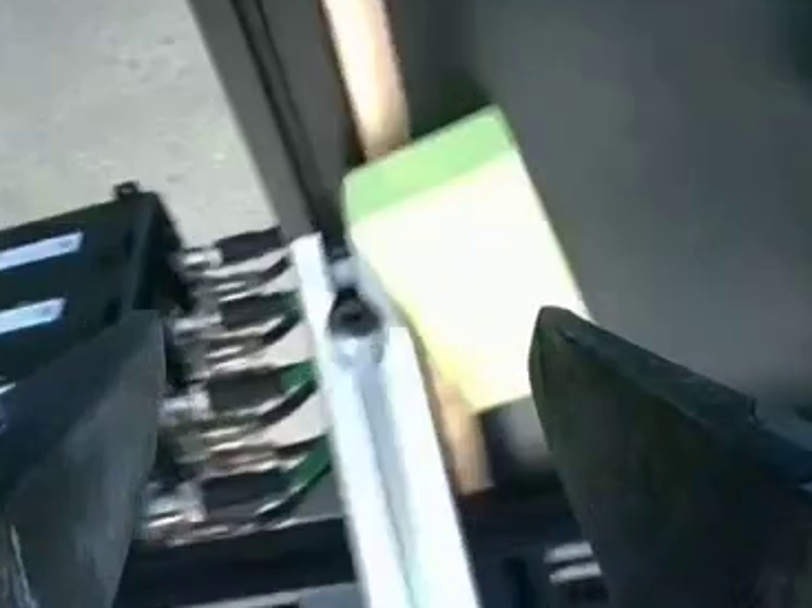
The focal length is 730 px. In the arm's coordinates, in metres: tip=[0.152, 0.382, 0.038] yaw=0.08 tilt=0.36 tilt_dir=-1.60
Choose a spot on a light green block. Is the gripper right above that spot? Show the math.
Light green block: at (459, 275)
Where the gripper would land: (366, 264)
Error right in the picture ≈ 0.016 m
Error up in the picture ≈ -0.002 m
Picture right, in the arm's axes = (cos(yaw), sin(yaw)) = (cos(0.08), sin(0.08)) = (0.997, 0.080)
Picture up, in the arm's axes = (-sin(yaw), cos(yaw)) = (-0.080, 0.997)
Move = error right * picture right + error up * picture up = 0.016 * (0.997, 0.080) + (-0.002) * (-0.080, 0.997) = (0.016, -0.001) m
Goal = tip + move = (0.152, 0.382) + (0.016, -0.001) = (0.168, 0.381) m
Distance to move = sqrt(0.016^2 + (-0.001)^2) = 0.016 m
Lined up (within 0.02 m)? 0.016 < 0.02, so yes
